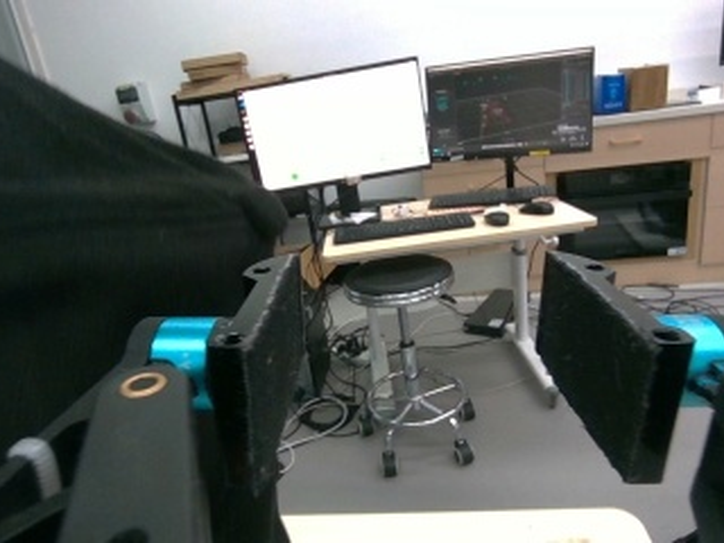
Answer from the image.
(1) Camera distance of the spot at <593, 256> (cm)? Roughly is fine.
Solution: 244 centimeters
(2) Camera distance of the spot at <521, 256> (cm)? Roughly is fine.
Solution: 182 centimeters
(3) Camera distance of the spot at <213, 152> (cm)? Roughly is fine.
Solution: 310 centimeters
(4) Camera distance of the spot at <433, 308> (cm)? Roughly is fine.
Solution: 252 centimeters
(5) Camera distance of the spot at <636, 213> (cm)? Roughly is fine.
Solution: 234 centimeters
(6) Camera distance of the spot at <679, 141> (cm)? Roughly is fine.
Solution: 217 centimeters
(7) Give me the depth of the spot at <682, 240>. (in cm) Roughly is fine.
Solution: 233 centimeters
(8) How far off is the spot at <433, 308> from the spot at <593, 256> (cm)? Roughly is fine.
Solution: 84 centimeters
